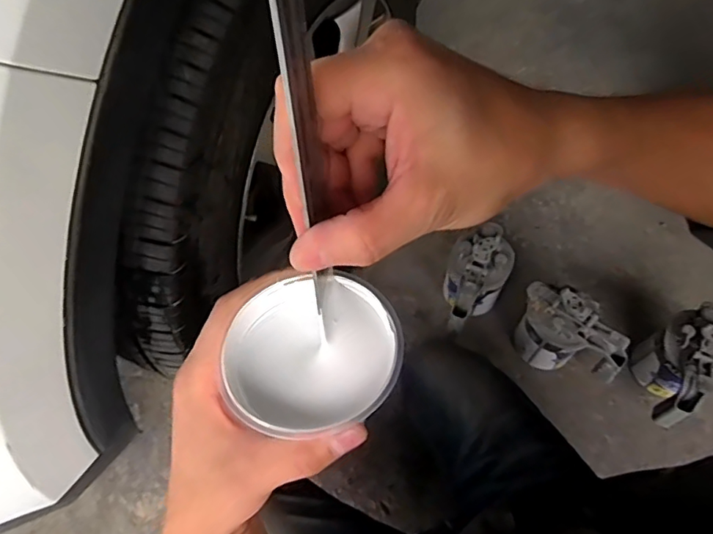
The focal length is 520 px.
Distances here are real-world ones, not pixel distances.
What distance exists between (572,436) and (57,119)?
2.965 ft

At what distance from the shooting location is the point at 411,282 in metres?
1.05

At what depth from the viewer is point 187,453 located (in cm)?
26.1

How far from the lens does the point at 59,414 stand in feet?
1.34

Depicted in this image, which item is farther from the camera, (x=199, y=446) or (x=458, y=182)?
(x=199, y=446)

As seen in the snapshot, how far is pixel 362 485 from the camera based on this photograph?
893 mm

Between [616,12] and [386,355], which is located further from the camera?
[616,12]

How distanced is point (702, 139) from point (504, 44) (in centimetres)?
127.9

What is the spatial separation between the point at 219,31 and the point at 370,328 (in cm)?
31.9

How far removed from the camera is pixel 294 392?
25.4cm

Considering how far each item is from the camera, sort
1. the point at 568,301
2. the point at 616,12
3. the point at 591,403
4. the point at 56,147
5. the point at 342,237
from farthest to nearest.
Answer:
the point at 616,12
the point at 591,403
the point at 568,301
the point at 56,147
the point at 342,237

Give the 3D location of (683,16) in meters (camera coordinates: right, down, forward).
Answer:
(0.886, -0.679, 1.422)

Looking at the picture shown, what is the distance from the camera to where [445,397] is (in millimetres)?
774

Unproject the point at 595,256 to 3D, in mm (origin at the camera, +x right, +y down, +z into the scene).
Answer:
(472, -21, 1038)

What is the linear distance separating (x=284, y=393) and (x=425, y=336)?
803 millimetres

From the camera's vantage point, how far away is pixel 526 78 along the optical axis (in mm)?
1241

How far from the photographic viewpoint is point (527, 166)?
205 mm

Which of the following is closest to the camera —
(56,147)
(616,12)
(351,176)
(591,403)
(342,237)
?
(342,237)

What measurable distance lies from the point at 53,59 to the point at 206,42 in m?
0.20

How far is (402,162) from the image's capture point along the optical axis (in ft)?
0.66

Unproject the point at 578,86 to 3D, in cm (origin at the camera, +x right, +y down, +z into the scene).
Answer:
(52.5, -42.6, 124.1)

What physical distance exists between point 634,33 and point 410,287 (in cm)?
105.9
